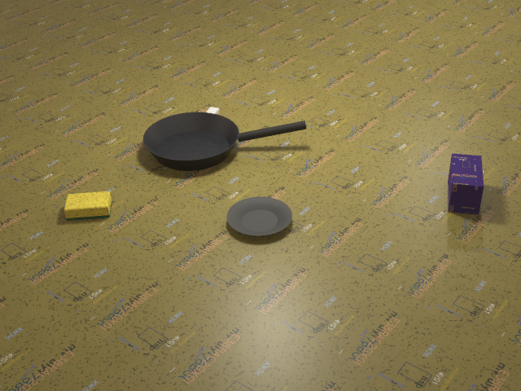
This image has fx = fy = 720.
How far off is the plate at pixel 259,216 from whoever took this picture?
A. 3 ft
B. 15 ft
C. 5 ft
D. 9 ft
C
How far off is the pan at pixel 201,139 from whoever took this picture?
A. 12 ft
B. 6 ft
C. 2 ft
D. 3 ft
B
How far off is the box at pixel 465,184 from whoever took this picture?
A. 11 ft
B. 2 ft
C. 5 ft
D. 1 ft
C
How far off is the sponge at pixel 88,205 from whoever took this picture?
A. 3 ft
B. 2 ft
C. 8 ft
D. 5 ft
D
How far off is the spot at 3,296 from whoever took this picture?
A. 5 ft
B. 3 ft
A
